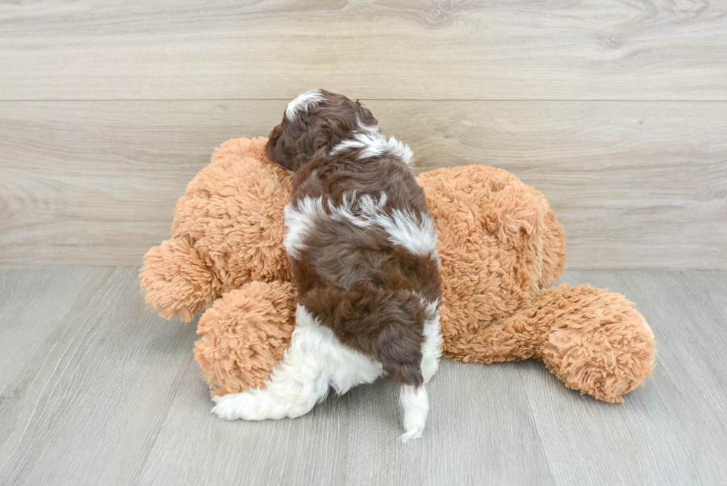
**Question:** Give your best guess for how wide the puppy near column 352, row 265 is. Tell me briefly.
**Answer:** Maybe 127 millimeters.

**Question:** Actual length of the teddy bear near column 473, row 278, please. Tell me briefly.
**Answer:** I'd put the teddy bear near column 473, row 278 at 480 millimeters.

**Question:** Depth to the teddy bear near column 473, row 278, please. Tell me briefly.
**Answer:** Maybe 672 millimeters.

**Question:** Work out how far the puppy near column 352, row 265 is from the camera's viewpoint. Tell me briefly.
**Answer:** Approximately 588 millimeters.

